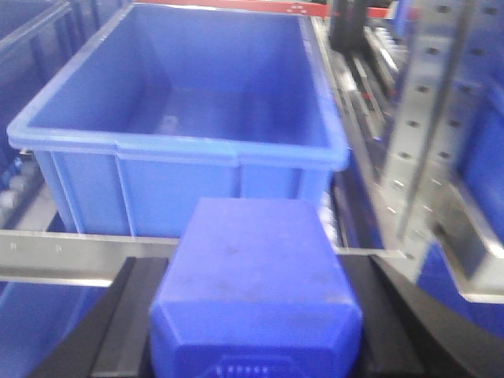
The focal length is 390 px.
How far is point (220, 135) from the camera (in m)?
0.728
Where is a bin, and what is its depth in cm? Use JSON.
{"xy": [183, 105], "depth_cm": 81.4}
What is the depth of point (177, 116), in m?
0.774
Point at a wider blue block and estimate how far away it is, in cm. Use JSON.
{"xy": [254, 301], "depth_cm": 7.3}
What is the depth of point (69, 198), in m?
0.460
